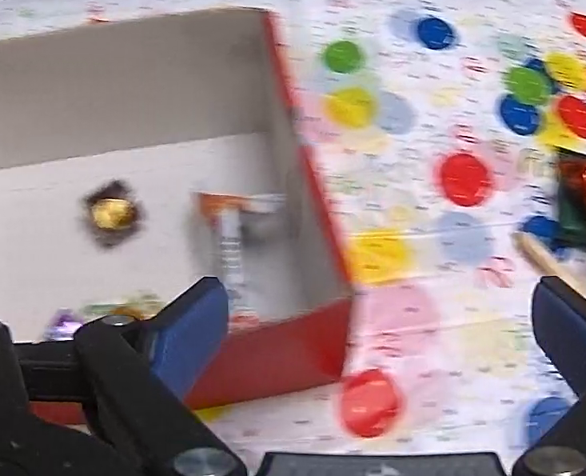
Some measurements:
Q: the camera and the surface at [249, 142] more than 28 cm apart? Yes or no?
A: Yes.
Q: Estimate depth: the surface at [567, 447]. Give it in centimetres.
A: About 6.3 cm.
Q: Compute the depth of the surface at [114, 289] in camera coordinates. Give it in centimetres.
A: About 36.2 cm.
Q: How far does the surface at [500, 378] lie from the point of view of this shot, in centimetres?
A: About 32.9 cm.
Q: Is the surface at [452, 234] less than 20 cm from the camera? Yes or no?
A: No.
